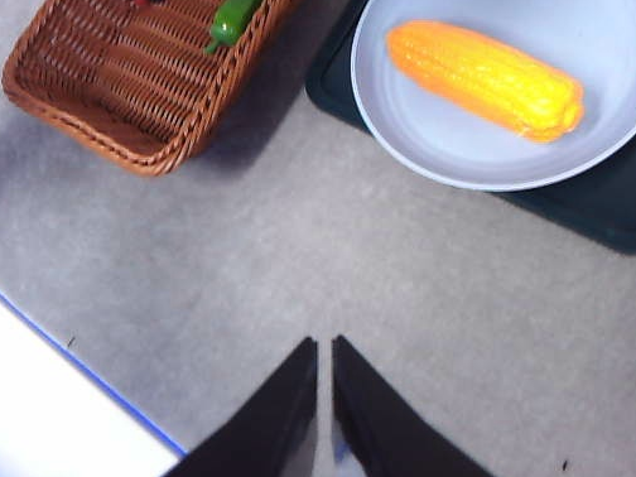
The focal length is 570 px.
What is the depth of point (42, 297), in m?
0.455
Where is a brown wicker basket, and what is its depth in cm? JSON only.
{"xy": [119, 73], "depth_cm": 48.3}
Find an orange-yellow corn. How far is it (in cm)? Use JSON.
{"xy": [486, 76], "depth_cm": 34.6}
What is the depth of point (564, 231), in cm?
35.3
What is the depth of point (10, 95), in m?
0.440
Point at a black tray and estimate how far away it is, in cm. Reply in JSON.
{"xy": [632, 202], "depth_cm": 34.3}
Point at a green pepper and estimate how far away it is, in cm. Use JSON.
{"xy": [234, 15], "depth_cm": 41.7}
